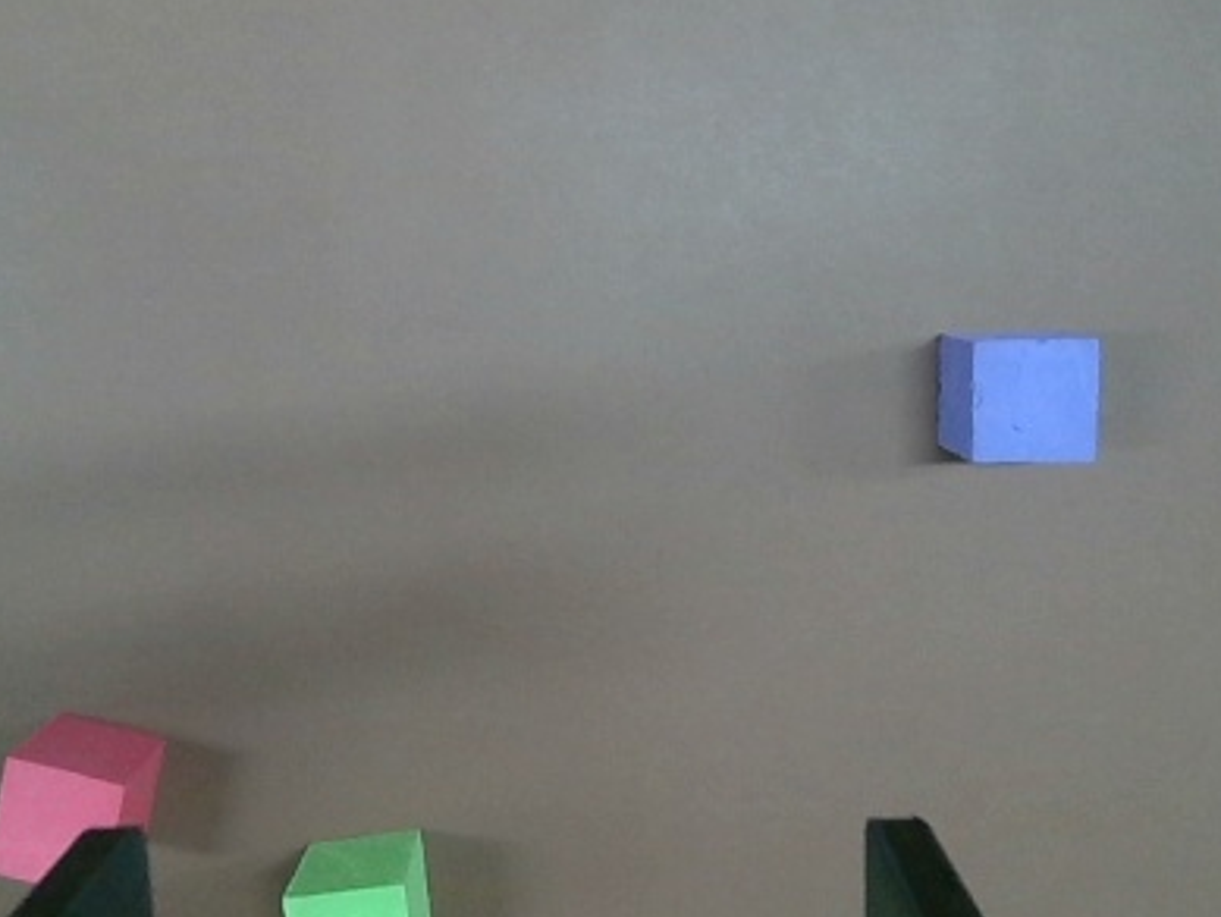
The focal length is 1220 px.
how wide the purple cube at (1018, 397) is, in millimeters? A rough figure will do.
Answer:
71 millimetres
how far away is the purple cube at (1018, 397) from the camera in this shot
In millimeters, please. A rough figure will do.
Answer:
559 millimetres
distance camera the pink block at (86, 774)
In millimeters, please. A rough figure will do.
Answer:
587 millimetres
